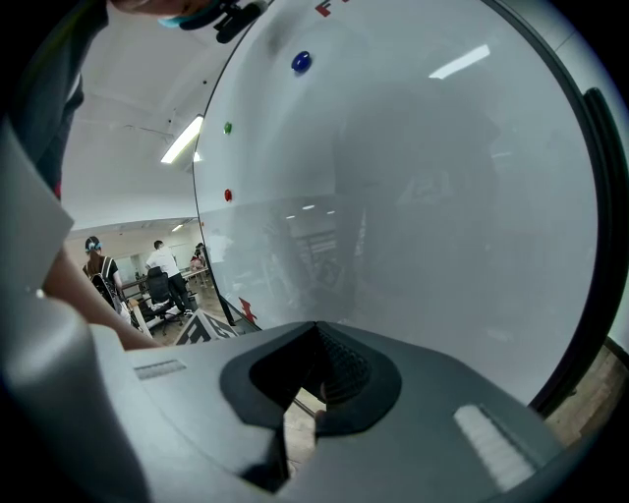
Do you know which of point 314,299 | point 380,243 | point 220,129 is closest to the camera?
point 380,243

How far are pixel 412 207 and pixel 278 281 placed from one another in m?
0.233

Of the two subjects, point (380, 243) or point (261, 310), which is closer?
point (380, 243)

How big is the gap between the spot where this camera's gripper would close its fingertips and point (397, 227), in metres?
0.103

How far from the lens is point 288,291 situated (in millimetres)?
248

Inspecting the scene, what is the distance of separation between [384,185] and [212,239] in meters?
0.708

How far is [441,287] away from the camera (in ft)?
0.311

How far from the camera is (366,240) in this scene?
132mm

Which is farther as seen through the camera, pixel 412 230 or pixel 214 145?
pixel 214 145

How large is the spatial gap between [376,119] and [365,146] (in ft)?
0.084

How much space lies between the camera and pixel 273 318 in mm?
326

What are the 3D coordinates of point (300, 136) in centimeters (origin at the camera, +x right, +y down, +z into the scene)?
(-1.7, -13.2, 14.9)

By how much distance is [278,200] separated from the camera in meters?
0.205

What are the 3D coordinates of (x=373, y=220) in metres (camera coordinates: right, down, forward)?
(0.052, -0.025, 0.123)

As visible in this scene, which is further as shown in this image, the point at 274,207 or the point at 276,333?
the point at 274,207

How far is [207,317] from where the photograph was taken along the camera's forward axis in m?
0.158

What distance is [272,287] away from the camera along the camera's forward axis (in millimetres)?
285

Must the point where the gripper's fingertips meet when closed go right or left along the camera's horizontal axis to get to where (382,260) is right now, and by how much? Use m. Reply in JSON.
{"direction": "right", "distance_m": 0.068}

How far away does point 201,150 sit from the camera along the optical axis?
1.624ft

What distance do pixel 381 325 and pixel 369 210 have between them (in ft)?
0.395

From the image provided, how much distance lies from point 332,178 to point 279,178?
8.9 cm

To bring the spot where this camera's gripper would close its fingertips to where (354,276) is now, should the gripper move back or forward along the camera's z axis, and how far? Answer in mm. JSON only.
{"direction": "forward", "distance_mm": 45}

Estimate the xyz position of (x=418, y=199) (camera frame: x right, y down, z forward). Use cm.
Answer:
(7.7, -3.7, 9.4)

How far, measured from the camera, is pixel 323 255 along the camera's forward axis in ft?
0.568

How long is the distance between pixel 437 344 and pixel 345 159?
195 mm

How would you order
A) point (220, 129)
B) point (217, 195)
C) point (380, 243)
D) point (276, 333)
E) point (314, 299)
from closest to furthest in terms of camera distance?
point (276, 333) → point (380, 243) → point (314, 299) → point (220, 129) → point (217, 195)

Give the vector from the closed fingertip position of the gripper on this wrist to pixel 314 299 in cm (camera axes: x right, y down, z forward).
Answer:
(0.6, 1.8, 10.0)
